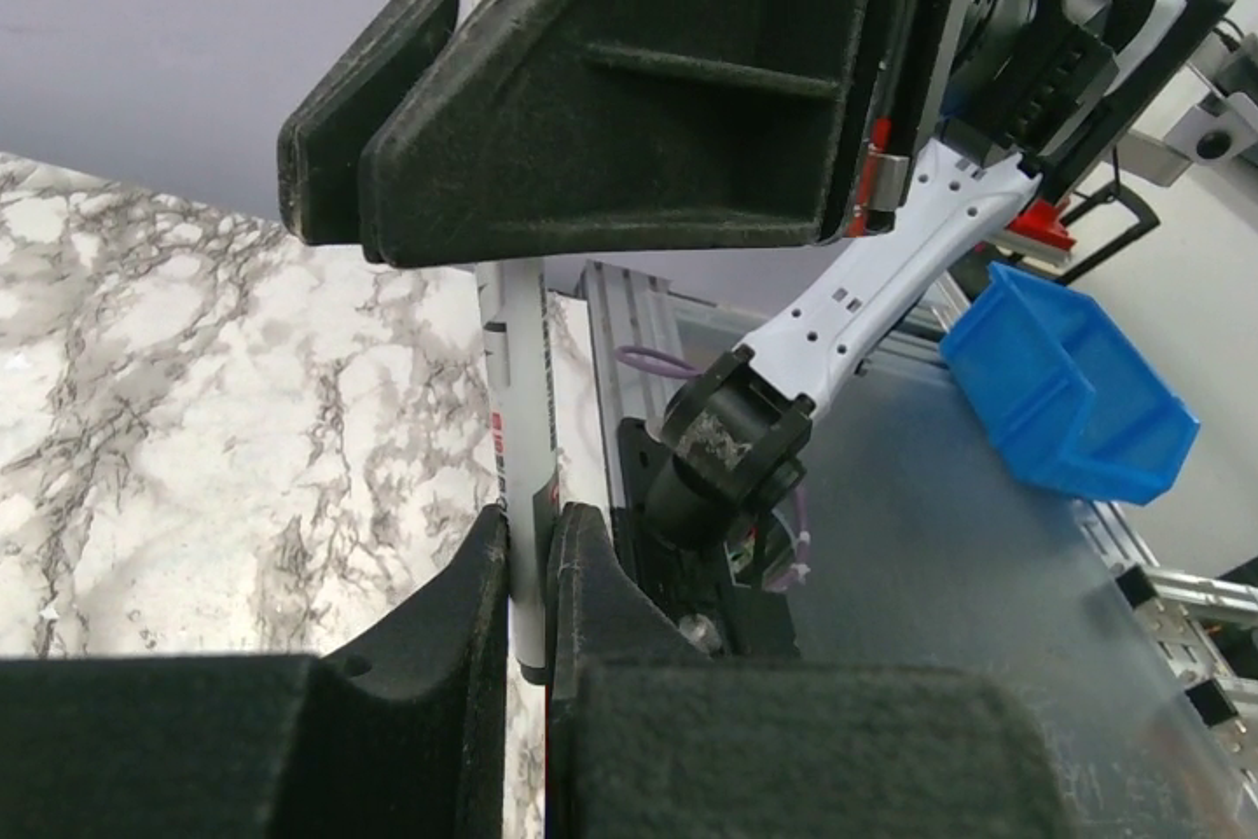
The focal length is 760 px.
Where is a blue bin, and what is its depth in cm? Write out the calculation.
Pixel: (1009, 345)
Endpoints: (979, 300), (1151, 500)
Apparent size = √((1151 - 979)² + (500 - 300)²) = 264 px
Physical size ≈ 26.0 cm
Distance from the camera = focal length × physical size / apparent size = 760 × 26.0 / 264 = 74.8 cm
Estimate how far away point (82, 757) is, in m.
0.03
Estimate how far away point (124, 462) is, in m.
0.44
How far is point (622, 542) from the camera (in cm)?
51.9
